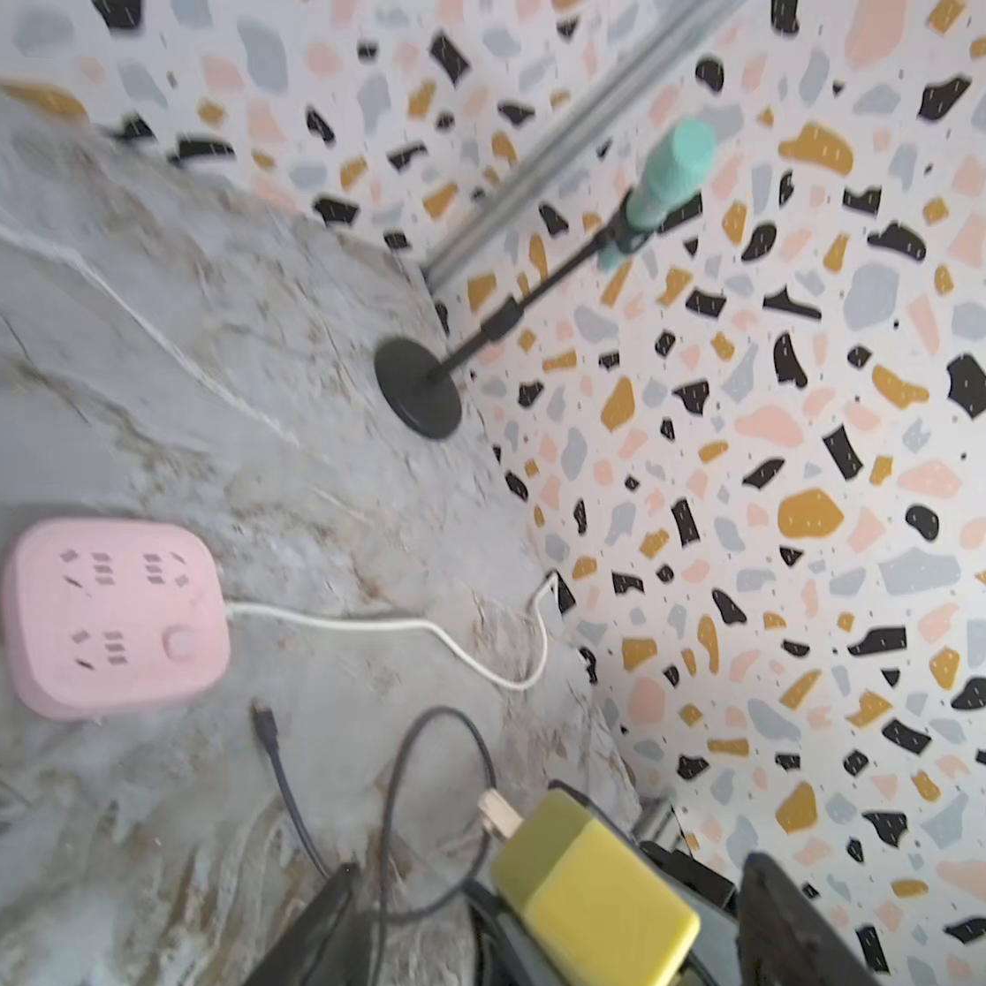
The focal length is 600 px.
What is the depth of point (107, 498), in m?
0.366
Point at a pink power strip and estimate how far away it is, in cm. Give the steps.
Position in the image: (117, 638)
Opposite edges: (101, 518), (127, 712)
Size in the image = sqrt((127 - 101)**2 + (712 - 518)**2) = 196 px
True size ~ 10.1 cm
Distance = focal length * true size / size in the image = 600 * 10.1 / 196 = 30.9 cm
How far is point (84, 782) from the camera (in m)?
0.306
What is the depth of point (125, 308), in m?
0.423
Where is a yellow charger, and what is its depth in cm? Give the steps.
Position in the image: (588, 896)
Opposite edges: (548, 958), (647, 862)
Size in the image = sqrt((647 - 548)**2 + (958 - 862)**2) = 138 px
True size ~ 2.9 cm
Distance = focal length * true size / size in the image = 600 * 2.9 / 138 = 12.6 cm
